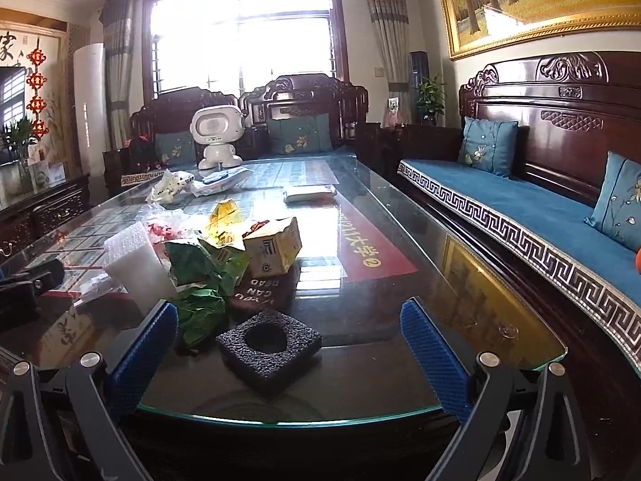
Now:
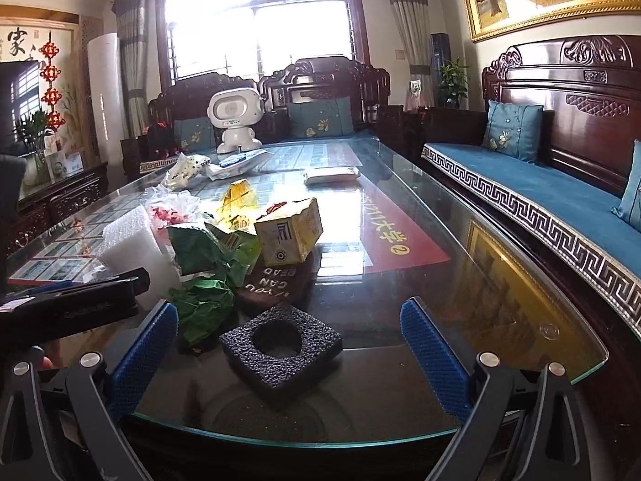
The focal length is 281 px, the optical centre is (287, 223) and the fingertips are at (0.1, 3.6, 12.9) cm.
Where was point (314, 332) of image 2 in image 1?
[297, 332]
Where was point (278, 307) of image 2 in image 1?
[265, 312]
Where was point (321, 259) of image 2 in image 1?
[300, 273]
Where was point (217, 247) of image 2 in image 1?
[210, 260]
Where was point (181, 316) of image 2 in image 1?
[180, 320]
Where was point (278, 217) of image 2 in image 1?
[263, 234]
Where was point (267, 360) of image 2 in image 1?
[258, 356]
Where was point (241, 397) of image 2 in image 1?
[235, 391]
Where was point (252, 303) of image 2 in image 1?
[242, 310]
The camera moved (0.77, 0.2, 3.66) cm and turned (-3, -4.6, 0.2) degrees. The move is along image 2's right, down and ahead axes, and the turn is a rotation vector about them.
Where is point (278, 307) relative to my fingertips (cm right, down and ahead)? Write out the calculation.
In image 1: (265, 312)
Lens distortion: too large to triangulate
Estimated depth ≈ 22.1 cm
Right of the camera ≈ -0.8 cm
Down from the camera ≈ 6.8 cm
From the fingertips = (right, down, depth) - fingertips = (-0.8, 6.8, 22.1) - (0.1, 3.6, 12.9) = (-0.9, 3.2, 9.2) cm
Between the fingers? no
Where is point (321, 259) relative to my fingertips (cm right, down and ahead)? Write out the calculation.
In image 1: (300, 273)
Lens distortion: small
Without the rotation = (300, 273) rotated by (3, 4.6, -0.2) degrees = (323, 258)
Parallax in x = 323 - 321 = 2 px, too small to triangulate
Estimated depth ≈ 31.9 cm
Right of the camera = (x - centre x) · depth / focal length = (321 - 287) · 31.9 / 281 = 3.9 cm
Down from the camera = (y - centre y) · depth / focal length = (259 - 223) · 31.9 / 281 = 4.1 cm
From the fingertips = (right, down, depth) - fingertips = (3.9, 4.1, 31.9) - (0.1, 3.6, 12.9) = (3.8, 0.5, 19.0) cm
Between the fingers? no
